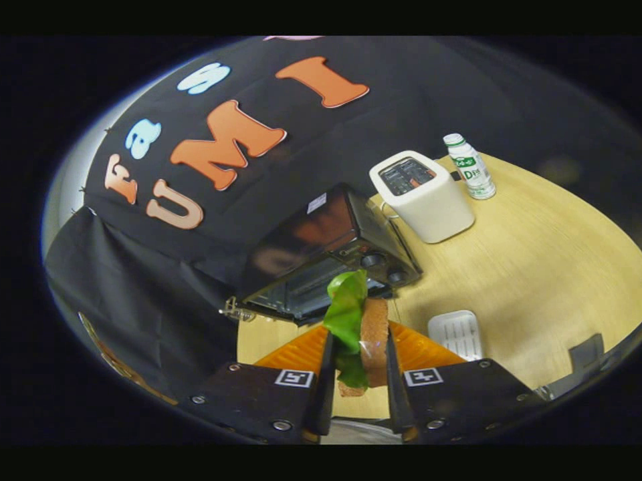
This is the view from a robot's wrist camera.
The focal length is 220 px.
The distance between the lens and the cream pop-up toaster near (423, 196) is 12 inches.
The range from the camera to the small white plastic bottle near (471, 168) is 13 inches.
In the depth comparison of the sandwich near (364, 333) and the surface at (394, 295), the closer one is the sandwich near (364, 333).
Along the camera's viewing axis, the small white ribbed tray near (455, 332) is 10 inches out.
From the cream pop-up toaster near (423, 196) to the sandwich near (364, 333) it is 11 inches.
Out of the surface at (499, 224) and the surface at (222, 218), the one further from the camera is the surface at (222, 218).
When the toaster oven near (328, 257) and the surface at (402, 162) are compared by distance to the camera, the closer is the toaster oven near (328, 257).
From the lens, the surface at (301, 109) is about 22 inches away.
